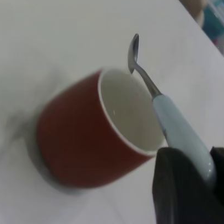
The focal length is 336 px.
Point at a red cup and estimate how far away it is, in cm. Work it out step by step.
Position in the image: (86, 136)
Edge pixels: (72, 85), (123, 175)
Span in the image = √((123 − 72)² + (175 − 85)²) = 103 px
Physical span ≈ 8.5 cm
Depth = focal length × physical span / span in the image = 336 × 8.5 / 103 = 27.7 cm
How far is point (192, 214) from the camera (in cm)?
8.5
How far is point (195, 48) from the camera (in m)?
0.683
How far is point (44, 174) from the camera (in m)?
0.301
